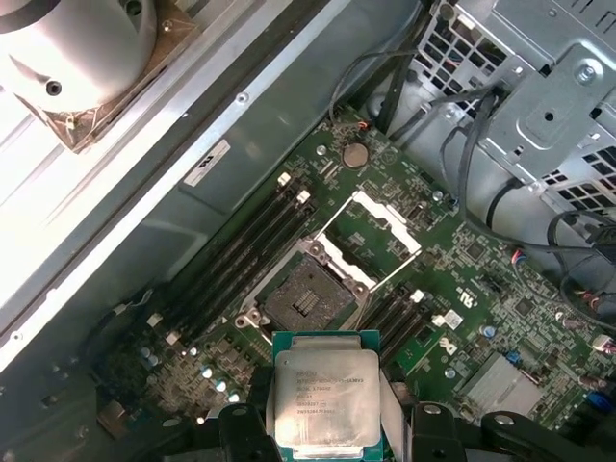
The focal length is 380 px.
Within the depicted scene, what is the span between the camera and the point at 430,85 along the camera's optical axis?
323 mm

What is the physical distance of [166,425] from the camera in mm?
104

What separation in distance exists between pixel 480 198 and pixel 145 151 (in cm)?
26.6

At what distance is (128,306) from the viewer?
0.890 feet

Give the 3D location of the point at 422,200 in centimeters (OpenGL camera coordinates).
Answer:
(9.3, 2.8, -30.6)

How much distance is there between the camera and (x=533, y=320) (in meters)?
0.300

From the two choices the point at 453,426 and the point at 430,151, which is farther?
the point at 430,151

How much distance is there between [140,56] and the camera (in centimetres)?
32.3

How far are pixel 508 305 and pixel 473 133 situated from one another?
145 millimetres

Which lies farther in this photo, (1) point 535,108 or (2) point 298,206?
(2) point 298,206

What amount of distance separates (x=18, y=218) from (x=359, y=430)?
34.5 cm

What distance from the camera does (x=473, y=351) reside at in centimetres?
29.8

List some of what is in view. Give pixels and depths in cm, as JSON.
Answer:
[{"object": "cpu cover", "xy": [387, 217], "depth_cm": 30.7}, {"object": "circuit board", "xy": [481, 290], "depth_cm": 30.3}]

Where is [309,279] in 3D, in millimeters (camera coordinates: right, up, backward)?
(3, -35, -302)

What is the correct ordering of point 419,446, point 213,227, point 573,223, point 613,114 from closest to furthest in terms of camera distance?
point 419,446 → point 613,114 → point 213,227 → point 573,223

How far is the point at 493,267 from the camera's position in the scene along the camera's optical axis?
304 millimetres

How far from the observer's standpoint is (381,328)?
29.6cm

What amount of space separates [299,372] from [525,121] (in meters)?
0.198
